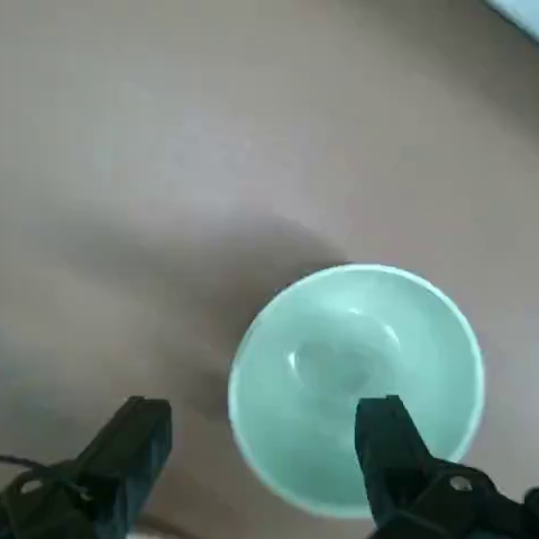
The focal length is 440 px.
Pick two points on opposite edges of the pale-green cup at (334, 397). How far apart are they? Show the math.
True size ≈ 12.7 cm
Edges: (242, 455), (464, 316)
Size in the image = sqrt((464 - 242)^2 + (455 - 316)^2) = 262 px
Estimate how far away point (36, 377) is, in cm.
24.1
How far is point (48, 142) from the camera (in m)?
0.23
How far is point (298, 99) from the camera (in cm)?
24.4
